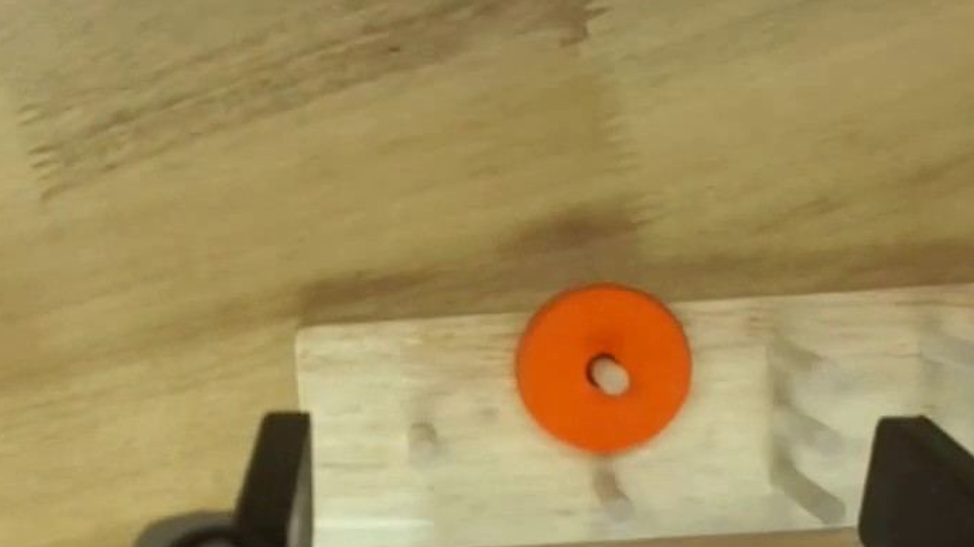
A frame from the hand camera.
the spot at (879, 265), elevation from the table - 0.000 m.
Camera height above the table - 0.241 m.
